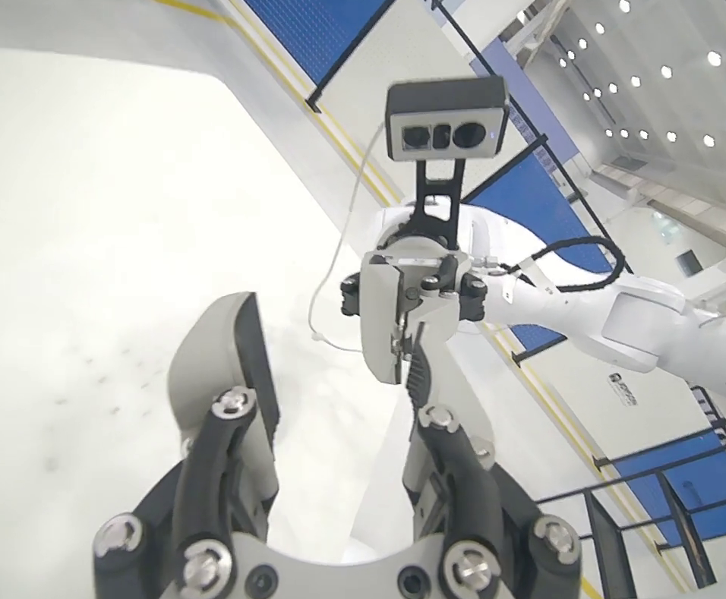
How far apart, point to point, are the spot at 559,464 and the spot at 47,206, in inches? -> About 150.9 inches
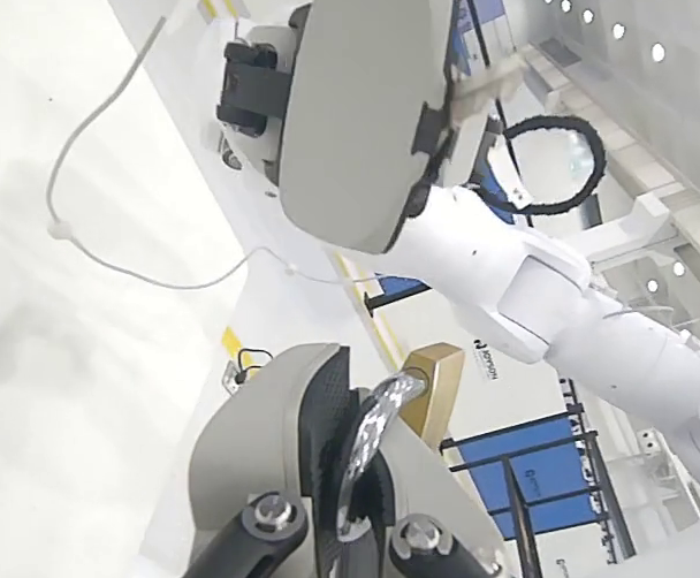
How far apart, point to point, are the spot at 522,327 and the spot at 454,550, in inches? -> About 16.0 inches
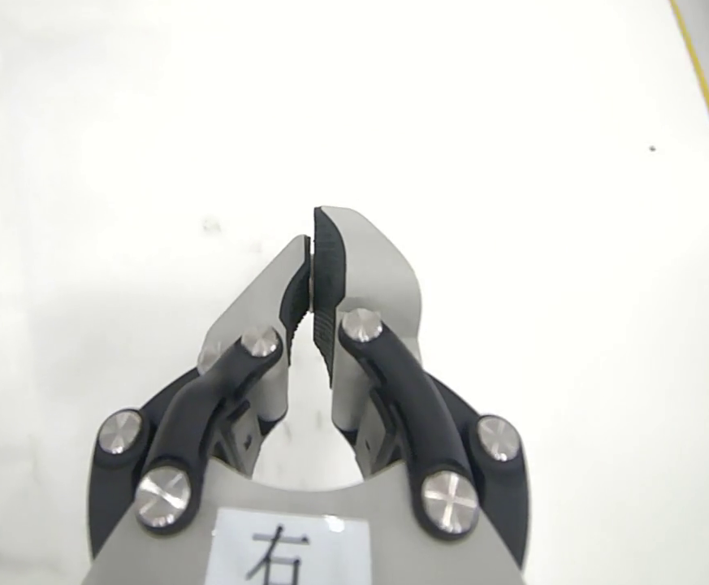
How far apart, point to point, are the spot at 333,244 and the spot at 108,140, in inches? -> About 4.7 inches
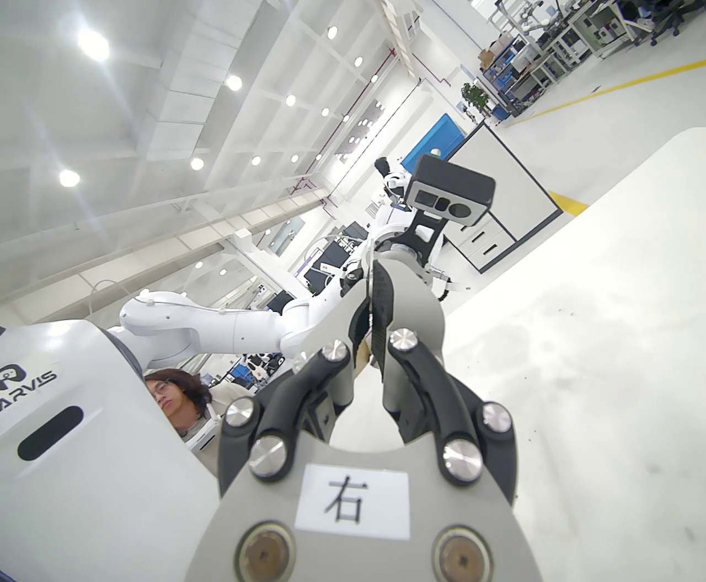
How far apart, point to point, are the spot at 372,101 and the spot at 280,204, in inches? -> About 118.3 inches
